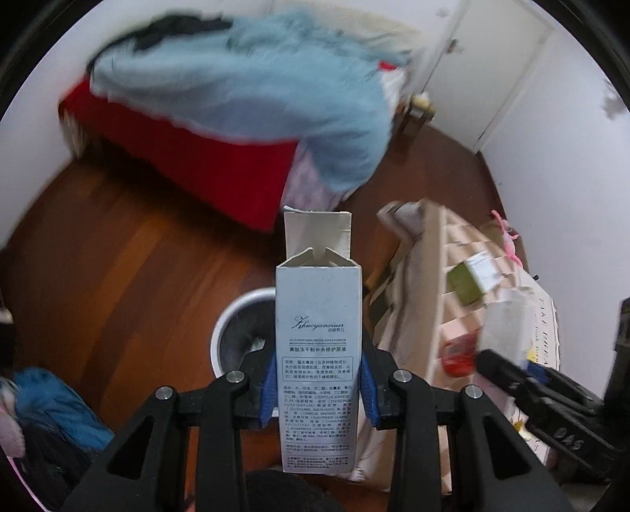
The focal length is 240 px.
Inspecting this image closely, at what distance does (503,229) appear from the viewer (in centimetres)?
98.8

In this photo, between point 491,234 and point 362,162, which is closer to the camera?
point 362,162

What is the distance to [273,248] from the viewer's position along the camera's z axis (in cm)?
83.2

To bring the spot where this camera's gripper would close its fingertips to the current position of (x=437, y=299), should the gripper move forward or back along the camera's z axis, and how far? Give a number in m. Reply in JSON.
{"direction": "forward", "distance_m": 0.234}

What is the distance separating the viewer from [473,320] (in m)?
0.364

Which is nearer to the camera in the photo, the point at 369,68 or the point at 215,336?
the point at 215,336

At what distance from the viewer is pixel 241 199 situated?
0.672 meters

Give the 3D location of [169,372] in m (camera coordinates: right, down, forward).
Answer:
(-0.428, 0.303, 0.556)

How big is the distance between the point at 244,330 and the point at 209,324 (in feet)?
0.693

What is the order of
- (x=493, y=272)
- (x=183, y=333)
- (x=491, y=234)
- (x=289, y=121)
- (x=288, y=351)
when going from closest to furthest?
1. (x=288, y=351)
2. (x=493, y=272)
3. (x=289, y=121)
4. (x=183, y=333)
5. (x=491, y=234)

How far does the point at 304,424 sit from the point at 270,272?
2.374 feet

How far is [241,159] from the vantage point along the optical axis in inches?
22.06

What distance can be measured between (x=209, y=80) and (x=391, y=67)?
5.021 feet

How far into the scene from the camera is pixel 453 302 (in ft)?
1.217

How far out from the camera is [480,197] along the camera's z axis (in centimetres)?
148.9

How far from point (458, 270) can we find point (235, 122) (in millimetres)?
554

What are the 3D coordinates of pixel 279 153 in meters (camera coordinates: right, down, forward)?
(-0.091, -0.271, 0.523)

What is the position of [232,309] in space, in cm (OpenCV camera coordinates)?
(-16.1, 7.8, 42.9)

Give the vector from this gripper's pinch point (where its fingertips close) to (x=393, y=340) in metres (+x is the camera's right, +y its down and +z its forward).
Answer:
(0.132, 0.091, 0.260)

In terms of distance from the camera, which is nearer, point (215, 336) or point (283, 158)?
point (215, 336)

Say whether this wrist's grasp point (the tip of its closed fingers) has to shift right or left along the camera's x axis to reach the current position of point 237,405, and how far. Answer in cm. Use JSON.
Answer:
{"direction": "left", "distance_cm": 2.5}

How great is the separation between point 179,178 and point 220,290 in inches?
16.64

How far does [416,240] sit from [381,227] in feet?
1.574

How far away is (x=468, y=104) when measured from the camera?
5.290 ft

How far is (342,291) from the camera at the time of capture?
85mm

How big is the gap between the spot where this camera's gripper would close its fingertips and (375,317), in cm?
46.3

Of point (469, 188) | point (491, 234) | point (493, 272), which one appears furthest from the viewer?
point (469, 188)
